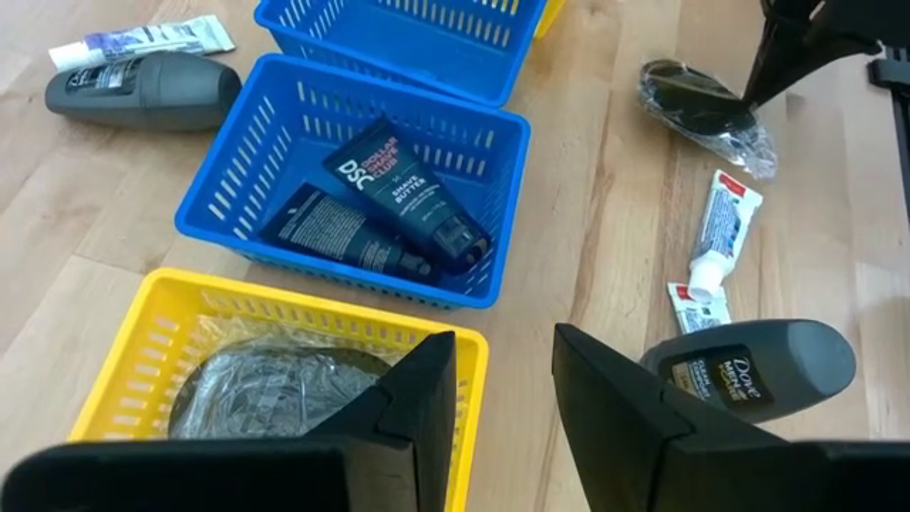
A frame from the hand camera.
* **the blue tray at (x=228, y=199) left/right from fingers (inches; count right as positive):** -5
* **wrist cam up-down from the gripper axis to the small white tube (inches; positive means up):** +3
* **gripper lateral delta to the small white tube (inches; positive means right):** -8
